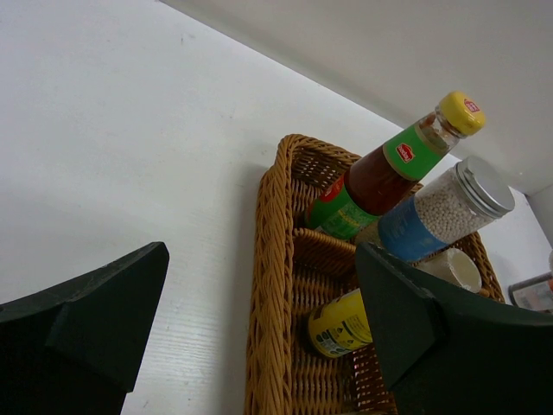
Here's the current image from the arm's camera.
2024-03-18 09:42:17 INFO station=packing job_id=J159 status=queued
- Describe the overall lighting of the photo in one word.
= Dim
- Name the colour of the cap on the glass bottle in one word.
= Yellow
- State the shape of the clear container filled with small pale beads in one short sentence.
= It is cylindrical.
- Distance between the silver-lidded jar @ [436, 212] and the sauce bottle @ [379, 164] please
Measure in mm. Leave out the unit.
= 78
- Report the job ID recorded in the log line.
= The job ID is J159.
